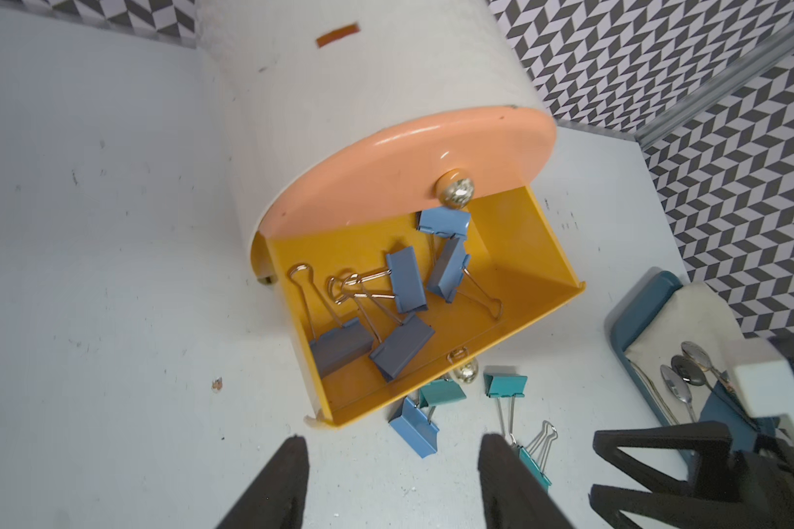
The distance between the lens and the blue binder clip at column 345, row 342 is 9.9 inches.
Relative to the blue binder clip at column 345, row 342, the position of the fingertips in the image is lower.
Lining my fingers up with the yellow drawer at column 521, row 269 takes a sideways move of 5.3 inches right.
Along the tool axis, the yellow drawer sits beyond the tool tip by 8.2 inches.
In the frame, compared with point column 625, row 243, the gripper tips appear lower.
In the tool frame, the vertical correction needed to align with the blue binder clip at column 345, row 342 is 3.2 inches down.
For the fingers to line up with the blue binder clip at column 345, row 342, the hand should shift 0.9 inches left.
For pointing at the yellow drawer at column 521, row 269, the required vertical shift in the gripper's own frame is down.
